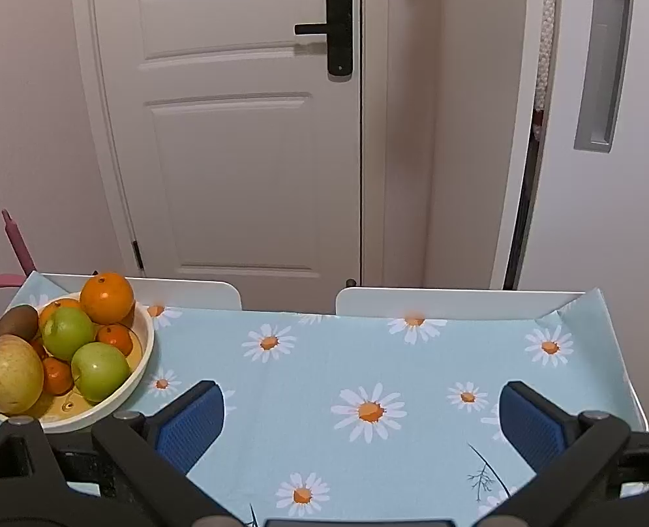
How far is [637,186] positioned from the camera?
0.469 metres

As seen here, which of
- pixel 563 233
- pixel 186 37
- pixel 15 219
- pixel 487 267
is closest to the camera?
pixel 563 233

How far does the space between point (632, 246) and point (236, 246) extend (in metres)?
1.220

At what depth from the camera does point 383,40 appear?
3.737 feet

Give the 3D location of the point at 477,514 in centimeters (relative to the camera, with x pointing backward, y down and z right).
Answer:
(-31.5, 18.8, 11.2)

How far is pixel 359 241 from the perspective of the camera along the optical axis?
4.850ft

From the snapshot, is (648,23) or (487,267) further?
(487,267)

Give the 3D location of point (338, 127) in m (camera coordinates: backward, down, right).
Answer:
(-1.287, -0.369, 0.035)

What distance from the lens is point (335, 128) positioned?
50.72 inches

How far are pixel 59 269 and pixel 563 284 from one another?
125.5 cm

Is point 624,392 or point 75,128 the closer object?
point 624,392

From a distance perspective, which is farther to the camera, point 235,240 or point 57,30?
point 235,240

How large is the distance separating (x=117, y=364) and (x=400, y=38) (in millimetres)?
1053

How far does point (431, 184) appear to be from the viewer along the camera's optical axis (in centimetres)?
134.5

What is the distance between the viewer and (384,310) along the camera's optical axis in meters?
0.505

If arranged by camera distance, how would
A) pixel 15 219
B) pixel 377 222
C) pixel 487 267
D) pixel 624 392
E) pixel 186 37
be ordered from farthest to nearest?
pixel 377 222 > pixel 186 37 > pixel 15 219 > pixel 487 267 > pixel 624 392

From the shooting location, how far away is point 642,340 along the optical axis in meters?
0.590

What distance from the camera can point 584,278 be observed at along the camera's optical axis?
544 millimetres

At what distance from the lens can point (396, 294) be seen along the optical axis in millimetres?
496

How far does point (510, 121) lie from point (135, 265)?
4.697 feet

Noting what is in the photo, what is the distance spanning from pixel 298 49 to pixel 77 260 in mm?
877

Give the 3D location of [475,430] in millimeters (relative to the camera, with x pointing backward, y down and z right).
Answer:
(-384, 142, 127)

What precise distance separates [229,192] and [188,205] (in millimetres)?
146
